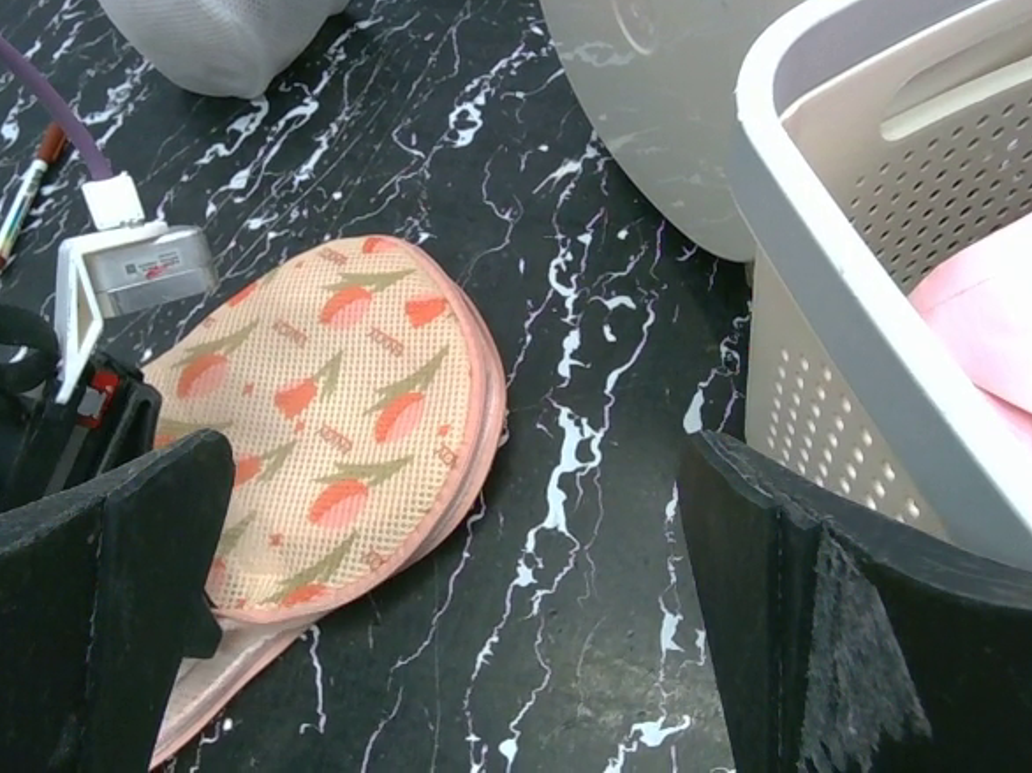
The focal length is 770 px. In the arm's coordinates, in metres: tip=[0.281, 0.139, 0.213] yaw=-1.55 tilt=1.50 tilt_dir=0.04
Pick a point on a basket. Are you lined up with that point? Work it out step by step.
Basket: at (988, 67)
Where the gripper would land if lowered straight down: (572, 679)
Error right in the picture ~ 0.168 m
Error up in the picture ~ 0.151 m
Picture right, in the arm's axes = (cos(yaw), sin(yaw)) = (cos(-1.55), sin(-1.55)) = (0.021, -1.000)
Picture up, in the arm's axes = (-sin(yaw), cos(yaw)) = (1.000, 0.021)
Move = error right * picture right + error up * picture up = 0.168 * (0.021, -1.000) + 0.151 * (1.000, 0.021) = (0.155, -0.165) m
New position = tip + move = (0.281, 0.139) + (0.155, -0.165) = (0.436, -0.026) m
Distance to move = sqrt(0.155**2 + (-0.165)**2) = 0.226 m
Lined up (within 0.02 m)? 0.226 >= 0.02, so no
